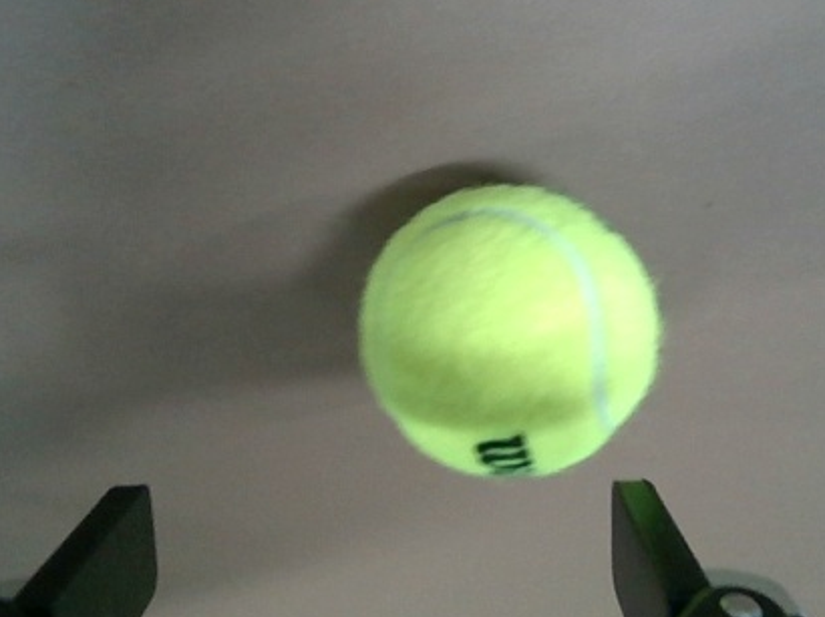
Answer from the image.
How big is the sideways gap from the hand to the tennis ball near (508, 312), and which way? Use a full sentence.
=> The off-center distance of the tennis ball near (508, 312) from the gripper centerline is 1 in right.
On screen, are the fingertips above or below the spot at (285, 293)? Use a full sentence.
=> In the camera image, the fingertips are below the spot at (285, 293).
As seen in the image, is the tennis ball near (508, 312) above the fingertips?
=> Yes.
